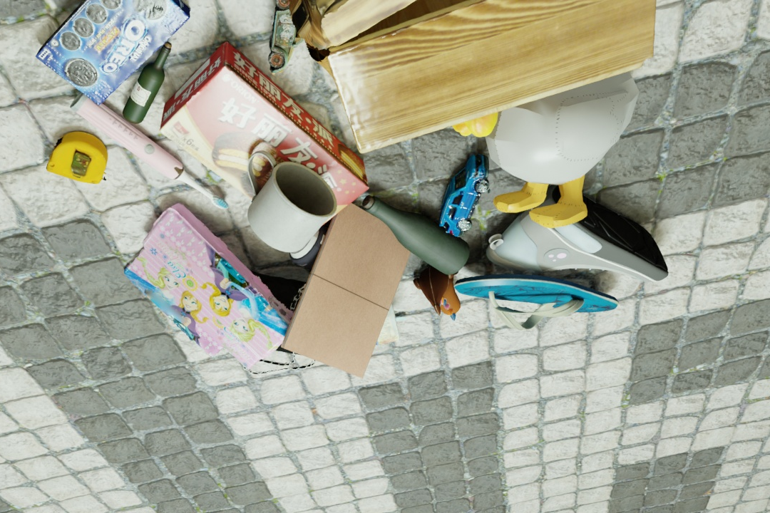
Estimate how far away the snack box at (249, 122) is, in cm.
77.6
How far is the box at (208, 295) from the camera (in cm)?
88.7
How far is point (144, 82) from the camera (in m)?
0.712
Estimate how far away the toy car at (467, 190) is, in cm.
85.8
